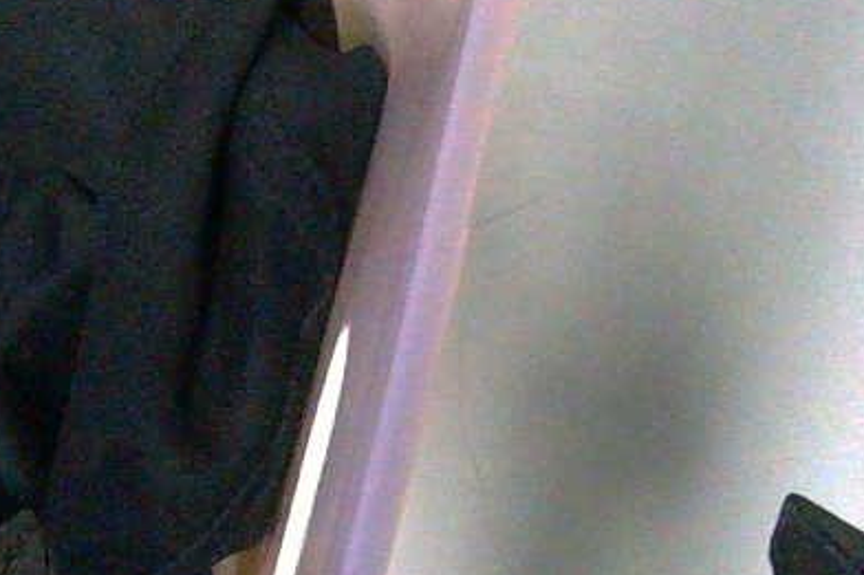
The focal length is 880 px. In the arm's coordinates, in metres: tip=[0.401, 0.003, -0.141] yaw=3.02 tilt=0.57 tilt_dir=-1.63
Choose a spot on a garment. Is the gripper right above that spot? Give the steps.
Garment: at (40, 203)
Going straight down, the gripper lands at: (387, 527)
Offset right in the picture ≈ -0.084 m
Offset up in the picture ≈ 0.059 m
Picture right, in the arm's axes = (cos(yaw), sin(yaw)) = (cos(3.02), sin(3.02)) = (-0.993, 0.121)
Picture up, in the arm's axes = (-sin(yaw), cos(yaw)) = (-0.121, -0.993)
Move = offset right × picture right + offset up × picture up = -0.084 × (-0.993, 0.121) + 0.059 × (-0.121, -0.993) = (0.076, -0.069) m
Goal = tip + move = (0.401, 0.003) + (0.076, -0.069) = (0.477, -0.066) m
Distance to move = √(0.076² + (-0.069)²) = 0.103 m
Lined up (within 0.02 m)? 0.103 ≥ 0.02, so no
